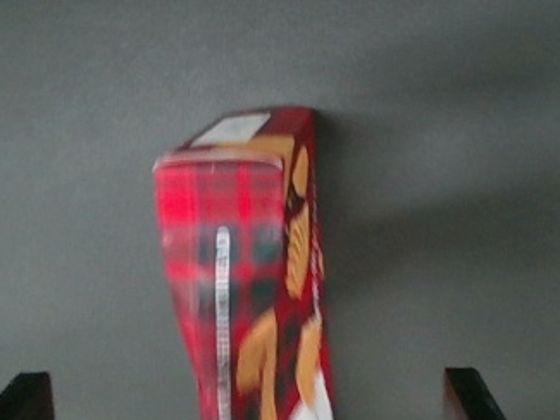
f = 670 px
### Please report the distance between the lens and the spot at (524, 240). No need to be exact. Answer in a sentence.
In camera coordinates, the spot at (524, 240) has a depth of 31 centimeters.

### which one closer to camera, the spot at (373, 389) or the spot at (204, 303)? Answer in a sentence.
Comparing how far the spot at (373, 389) and the spot at (204, 303) are from the camera, the nearer is the spot at (204, 303).

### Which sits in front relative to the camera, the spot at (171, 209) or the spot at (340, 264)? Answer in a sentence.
Out of the spot at (171, 209) and the spot at (340, 264), closest to the camera is the spot at (171, 209).

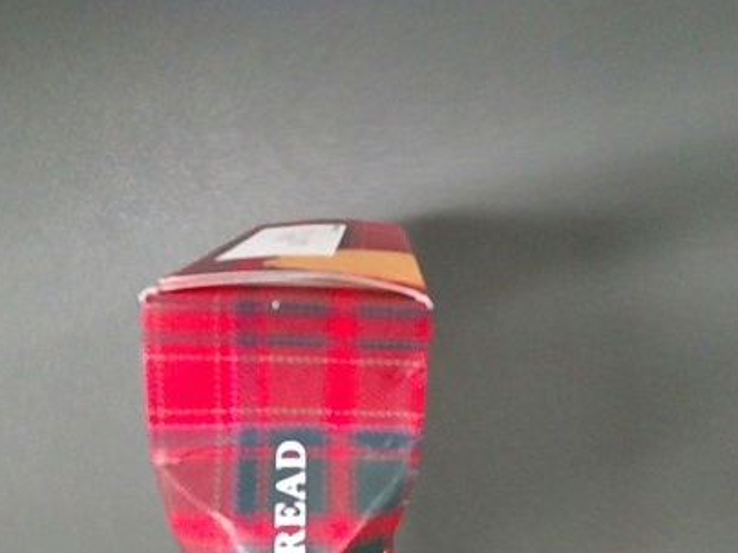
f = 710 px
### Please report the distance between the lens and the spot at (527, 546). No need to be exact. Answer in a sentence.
In camera coordinates, the spot at (527, 546) has a depth of 28 centimeters.

